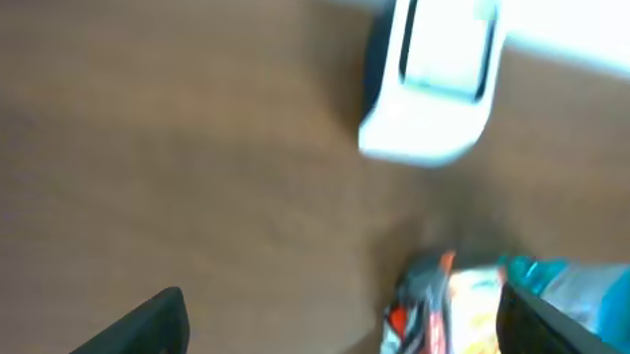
Question: Between pixel (x=142, y=313) and pixel (x=251, y=334), which is further from where the shot was taken?
Answer: pixel (x=251, y=334)

Question: Estimate the distance from the camera to the packet near (x=414, y=329). Answer in centimetres. Just the number.
Answer: 30.5

Question: Depth reading at the scanner near (x=437, y=67), in centimetres? Just the number.
Answer: 30.6

Question: depth of pixel (x=26, y=115)
Answer in centimetres. Just the number.
Answer: 29.4

